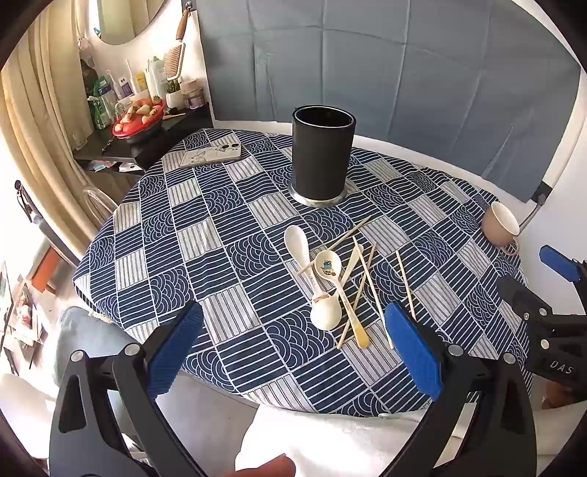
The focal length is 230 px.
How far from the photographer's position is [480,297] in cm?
29.8

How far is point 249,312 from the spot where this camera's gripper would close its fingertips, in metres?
0.191

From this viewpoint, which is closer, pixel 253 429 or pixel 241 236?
pixel 253 429

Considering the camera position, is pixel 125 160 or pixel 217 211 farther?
pixel 125 160

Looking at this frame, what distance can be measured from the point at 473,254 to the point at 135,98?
1158mm

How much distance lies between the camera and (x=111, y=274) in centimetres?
32.4

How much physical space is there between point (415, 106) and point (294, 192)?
1.342 feet

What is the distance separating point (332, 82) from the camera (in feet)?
1.598

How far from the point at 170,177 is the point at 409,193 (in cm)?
56.9

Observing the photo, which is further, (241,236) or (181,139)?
(181,139)

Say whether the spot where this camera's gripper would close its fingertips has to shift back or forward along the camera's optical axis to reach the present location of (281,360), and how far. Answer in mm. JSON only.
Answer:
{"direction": "forward", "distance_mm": 131}

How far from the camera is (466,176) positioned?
20.27 inches

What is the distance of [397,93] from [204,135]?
1.832 ft

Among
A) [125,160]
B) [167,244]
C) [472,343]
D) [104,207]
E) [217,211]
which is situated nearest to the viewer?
[472,343]

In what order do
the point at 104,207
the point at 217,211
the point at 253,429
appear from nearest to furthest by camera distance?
the point at 253,429, the point at 217,211, the point at 104,207

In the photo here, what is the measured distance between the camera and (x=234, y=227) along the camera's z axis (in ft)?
1.287

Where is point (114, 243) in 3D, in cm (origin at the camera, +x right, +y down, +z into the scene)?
(-37.5, 1.1, 36.7)

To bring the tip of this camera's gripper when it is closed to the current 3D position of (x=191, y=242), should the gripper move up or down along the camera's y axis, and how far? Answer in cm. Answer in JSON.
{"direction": "up", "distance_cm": 2.8}

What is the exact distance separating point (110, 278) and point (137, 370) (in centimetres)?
39.1

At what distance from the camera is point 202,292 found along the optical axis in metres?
0.316

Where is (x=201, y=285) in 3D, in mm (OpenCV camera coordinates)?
(-139, 72, 323)

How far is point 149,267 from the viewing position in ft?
1.108

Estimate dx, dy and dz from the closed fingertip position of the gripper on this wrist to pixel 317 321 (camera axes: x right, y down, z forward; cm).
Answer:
(3.3, 7.5, 15.7)

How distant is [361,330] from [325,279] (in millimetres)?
94

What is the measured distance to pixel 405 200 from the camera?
17.42 inches

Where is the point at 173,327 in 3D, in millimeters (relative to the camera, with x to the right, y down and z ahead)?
(-52, 39, 84)

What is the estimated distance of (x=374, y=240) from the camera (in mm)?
376
